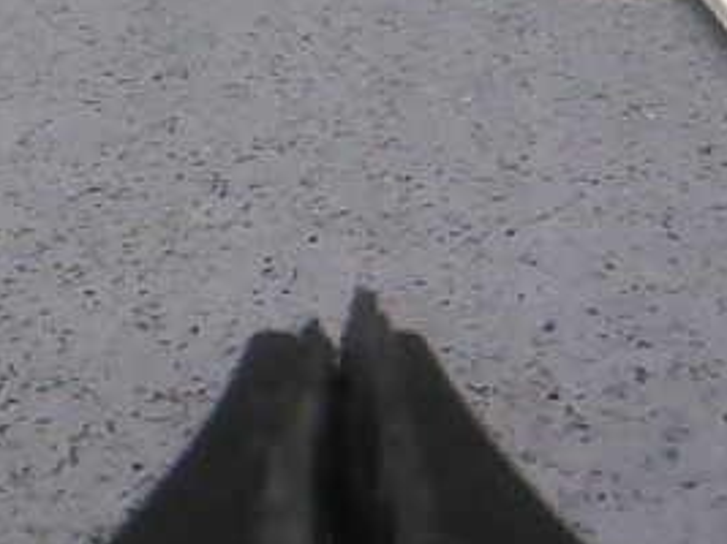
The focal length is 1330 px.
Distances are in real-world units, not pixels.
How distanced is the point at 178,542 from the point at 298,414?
0.021 m

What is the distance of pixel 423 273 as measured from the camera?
0.866ft

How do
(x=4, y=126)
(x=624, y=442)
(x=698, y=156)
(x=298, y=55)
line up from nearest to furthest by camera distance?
(x=624, y=442) < (x=698, y=156) < (x=4, y=126) < (x=298, y=55)

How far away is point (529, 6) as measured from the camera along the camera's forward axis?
0.381 meters

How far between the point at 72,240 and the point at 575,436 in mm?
115

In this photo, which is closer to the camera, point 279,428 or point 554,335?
point 279,428

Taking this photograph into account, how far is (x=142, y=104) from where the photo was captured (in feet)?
1.090

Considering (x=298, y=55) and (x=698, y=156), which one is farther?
(x=298, y=55)

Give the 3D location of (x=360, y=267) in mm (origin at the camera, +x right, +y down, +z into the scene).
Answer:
(-1, -1, 267)

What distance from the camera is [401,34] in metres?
0.366

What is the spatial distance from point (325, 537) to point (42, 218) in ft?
0.663

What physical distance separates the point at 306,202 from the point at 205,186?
0.079 ft

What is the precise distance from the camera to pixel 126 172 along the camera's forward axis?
0.993 feet

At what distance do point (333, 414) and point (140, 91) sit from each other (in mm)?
241

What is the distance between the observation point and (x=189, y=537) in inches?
3.32

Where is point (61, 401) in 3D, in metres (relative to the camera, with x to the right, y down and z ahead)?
(-0.052, 0.022, 0.234)

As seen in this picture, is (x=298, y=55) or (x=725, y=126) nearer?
(x=725, y=126)

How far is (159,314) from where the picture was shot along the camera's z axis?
0.255 meters

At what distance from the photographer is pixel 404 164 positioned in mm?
302

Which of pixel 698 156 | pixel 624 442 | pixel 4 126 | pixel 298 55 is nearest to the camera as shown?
pixel 624 442

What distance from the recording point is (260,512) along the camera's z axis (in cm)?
8.8

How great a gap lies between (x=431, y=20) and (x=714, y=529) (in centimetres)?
20.3

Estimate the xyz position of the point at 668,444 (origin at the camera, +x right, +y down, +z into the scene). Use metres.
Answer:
(0.049, 0.027, 0.220)
